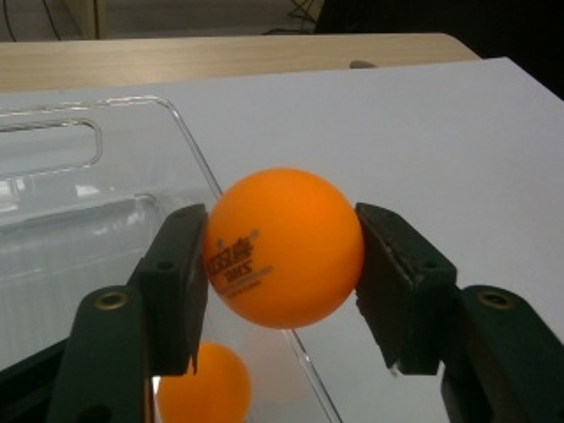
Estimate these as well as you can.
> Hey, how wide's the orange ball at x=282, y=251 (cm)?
Around 3.5 cm.
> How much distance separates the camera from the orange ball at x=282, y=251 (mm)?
Around 74 mm.
